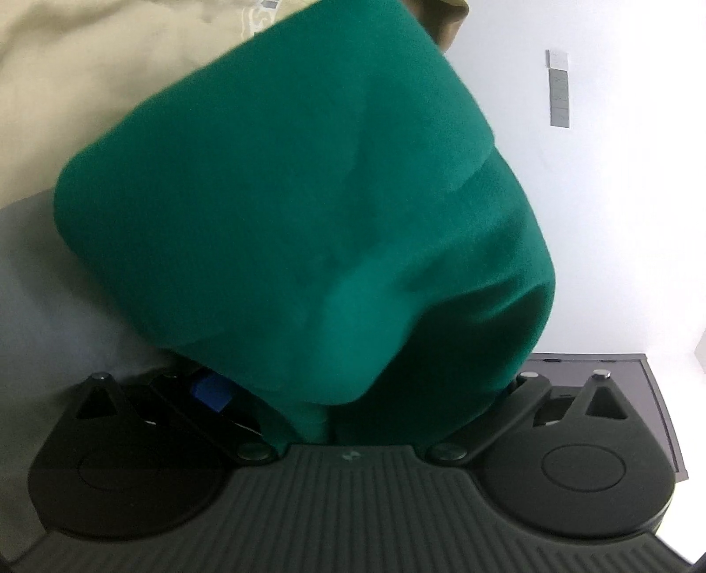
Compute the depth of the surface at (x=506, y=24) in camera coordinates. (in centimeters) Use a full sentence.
The surface at (x=506, y=24) is at a depth of 97.0 centimeters.
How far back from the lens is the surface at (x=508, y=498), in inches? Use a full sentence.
From the lens, the surface at (x=508, y=498) is about 1.9 inches away.
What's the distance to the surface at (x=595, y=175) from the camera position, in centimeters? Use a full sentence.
In this image, the depth of the surface at (x=595, y=175) is roughly 121.5 centimeters.
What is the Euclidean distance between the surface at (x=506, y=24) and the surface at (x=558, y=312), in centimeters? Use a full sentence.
From the surface at (x=506, y=24) to the surface at (x=558, y=312) it is 152.6 centimeters.
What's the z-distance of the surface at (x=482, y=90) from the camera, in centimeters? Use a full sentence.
In this image, the depth of the surface at (x=482, y=90) is roughly 118.1 centimeters.
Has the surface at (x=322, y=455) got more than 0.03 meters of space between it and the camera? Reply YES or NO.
YES
